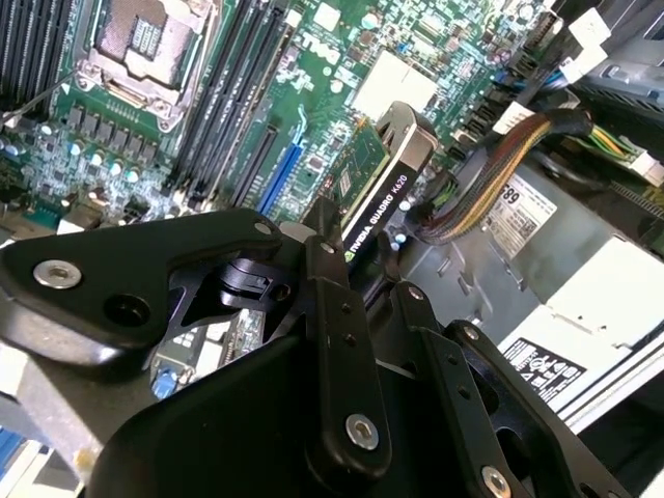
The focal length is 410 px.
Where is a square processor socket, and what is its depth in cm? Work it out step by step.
Position in the image: (143, 56)
Edges: (91, 36), (201, 68)
Apparent span = √((201 - 91)² + (68 - 36)²) = 115 px
True span ≈ 6.9 cm
Distance = focal length × true span / apparent span = 410 × 6.9 / 115 = 24.6 cm
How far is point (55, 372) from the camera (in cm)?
6.0
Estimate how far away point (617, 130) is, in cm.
25.7
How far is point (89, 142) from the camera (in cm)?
29.3
